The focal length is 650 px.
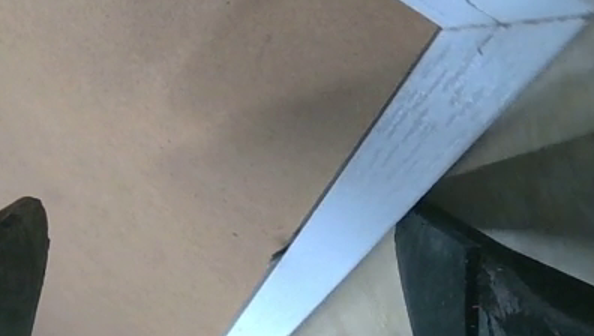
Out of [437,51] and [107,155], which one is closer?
[437,51]

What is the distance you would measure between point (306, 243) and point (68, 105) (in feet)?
0.28

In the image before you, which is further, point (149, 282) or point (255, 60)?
point (149, 282)

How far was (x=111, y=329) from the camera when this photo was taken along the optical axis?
1.046ft

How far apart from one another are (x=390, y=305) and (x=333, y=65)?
0.08 m

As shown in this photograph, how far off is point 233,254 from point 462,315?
102 mm

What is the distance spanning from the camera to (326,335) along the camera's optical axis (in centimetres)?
21.3

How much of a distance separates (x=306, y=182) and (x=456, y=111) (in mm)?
48

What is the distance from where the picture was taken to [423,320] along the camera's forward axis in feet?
0.44

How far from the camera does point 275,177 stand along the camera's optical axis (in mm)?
164

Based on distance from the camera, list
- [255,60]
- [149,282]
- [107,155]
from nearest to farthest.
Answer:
[255,60] → [107,155] → [149,282]

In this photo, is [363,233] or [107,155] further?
[107,155]

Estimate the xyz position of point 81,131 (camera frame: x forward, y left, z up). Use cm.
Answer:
(19.9, 6.8, 1.2)

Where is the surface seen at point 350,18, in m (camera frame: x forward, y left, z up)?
(0.118, -0.009, 0.027)

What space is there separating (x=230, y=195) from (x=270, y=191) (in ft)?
0.05

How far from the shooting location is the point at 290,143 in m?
0.15

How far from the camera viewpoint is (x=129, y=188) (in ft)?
0.69

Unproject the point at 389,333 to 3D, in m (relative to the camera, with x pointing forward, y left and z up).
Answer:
(0.191, -0.026, -0.047)

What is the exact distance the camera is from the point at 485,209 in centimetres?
14.0

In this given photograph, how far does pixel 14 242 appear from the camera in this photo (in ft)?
0.39

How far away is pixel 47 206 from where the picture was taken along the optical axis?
0.26 meters

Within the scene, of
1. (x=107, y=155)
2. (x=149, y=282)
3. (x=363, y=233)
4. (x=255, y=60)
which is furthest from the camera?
(x=149, y=282)
